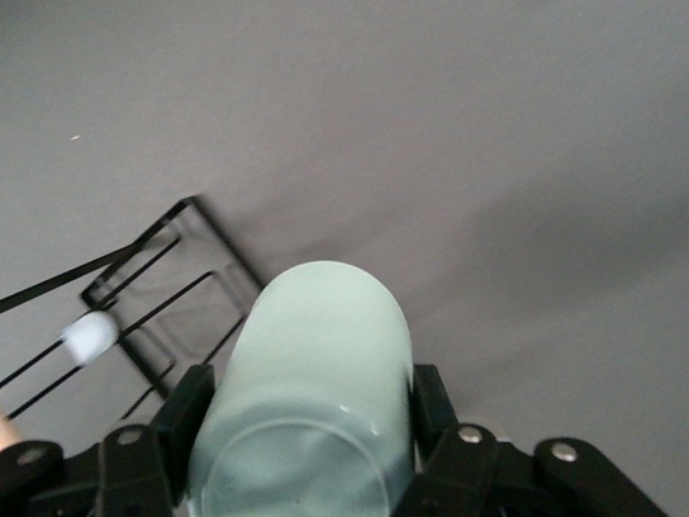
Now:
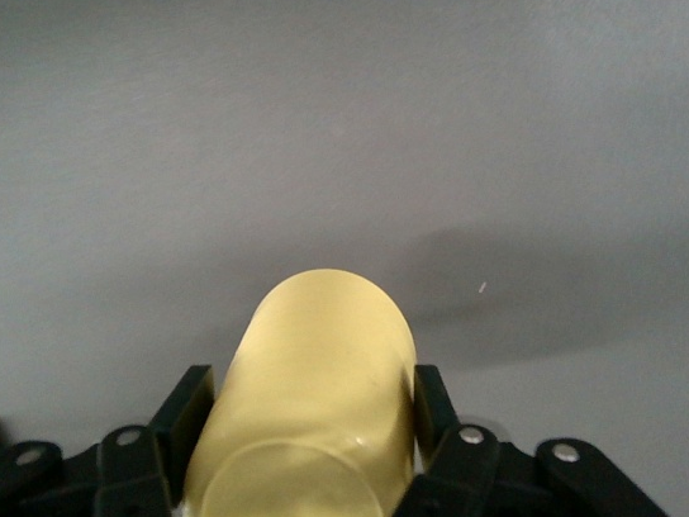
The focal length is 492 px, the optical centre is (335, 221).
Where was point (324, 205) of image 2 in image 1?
out of view
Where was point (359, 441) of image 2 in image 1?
moved
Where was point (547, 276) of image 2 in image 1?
out of view
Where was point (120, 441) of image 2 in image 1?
on the gripper
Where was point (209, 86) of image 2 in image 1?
out of view
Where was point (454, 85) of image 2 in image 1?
out of view
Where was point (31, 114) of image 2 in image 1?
out of view
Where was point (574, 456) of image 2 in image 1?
on the gripper
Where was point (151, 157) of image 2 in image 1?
out of view
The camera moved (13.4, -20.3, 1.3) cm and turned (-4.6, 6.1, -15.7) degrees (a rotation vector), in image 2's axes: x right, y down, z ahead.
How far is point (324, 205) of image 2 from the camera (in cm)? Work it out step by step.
In image 1: out of view, so can't triangulate
Estimated depth ≈ 27.3 cm
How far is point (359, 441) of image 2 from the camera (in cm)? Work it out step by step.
In image 1: it moved, so can't triangulate
Estimated depth ≈ 11.6 cm
